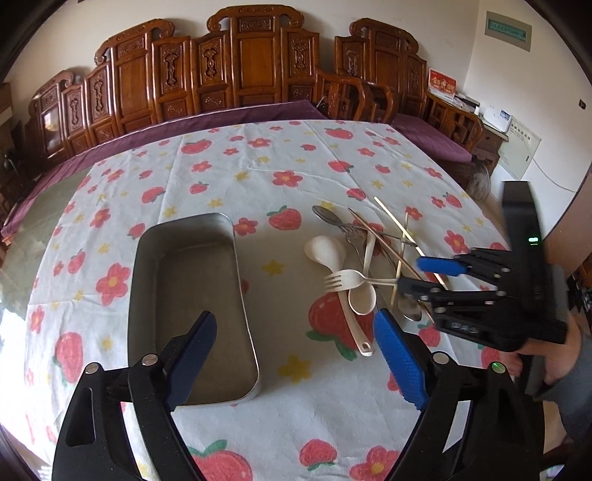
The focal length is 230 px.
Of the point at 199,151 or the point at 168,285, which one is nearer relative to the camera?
the point at 168,285

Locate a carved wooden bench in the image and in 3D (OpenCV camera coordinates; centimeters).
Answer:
[255,74], at (-21.3, -94.7, 93.2)

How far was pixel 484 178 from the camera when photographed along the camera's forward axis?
1.233m

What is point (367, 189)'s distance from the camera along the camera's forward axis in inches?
15.83

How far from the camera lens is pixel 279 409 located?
18.2 cm

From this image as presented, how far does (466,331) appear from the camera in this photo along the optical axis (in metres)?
0.126

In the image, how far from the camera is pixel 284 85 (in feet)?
3.296

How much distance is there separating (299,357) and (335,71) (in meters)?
1.419

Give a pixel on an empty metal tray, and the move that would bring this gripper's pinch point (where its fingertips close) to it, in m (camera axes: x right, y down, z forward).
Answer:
(232,266), offset (-0.078, -0.016, 0.148)

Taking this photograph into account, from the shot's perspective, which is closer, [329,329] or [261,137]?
[329,329]

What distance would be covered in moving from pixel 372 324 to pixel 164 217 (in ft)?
1.139

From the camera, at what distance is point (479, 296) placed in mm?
138

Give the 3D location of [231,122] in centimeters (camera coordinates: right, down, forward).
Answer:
(-28.3, -57.1, 86.0)

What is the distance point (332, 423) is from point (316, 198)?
32.4 centimetres

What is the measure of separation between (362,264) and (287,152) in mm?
314

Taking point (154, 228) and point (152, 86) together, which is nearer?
point (154, 228)

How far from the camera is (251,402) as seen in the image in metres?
0.185

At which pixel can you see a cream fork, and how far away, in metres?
[344, 279], 0.254 metres

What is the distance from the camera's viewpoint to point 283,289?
0.267 m

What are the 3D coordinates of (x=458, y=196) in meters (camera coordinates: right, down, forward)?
(0.389, -0.132, 0.431)
